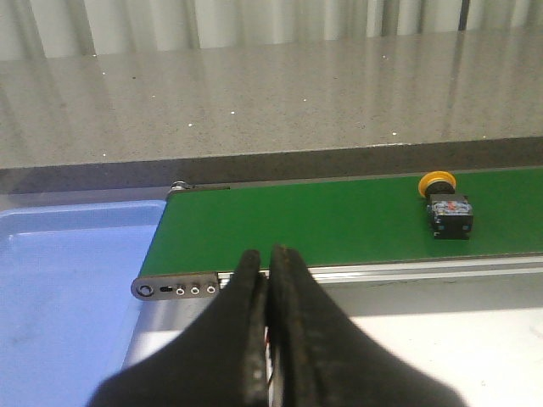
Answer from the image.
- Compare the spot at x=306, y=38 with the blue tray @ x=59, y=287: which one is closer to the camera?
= blue tray @ x=59, y=287
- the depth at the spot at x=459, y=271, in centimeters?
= 38.9
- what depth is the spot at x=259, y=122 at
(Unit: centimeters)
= 63.5
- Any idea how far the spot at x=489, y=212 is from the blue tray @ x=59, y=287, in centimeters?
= 48.5
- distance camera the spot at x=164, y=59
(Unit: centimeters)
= 103.7
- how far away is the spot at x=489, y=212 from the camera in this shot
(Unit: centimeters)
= 44.0
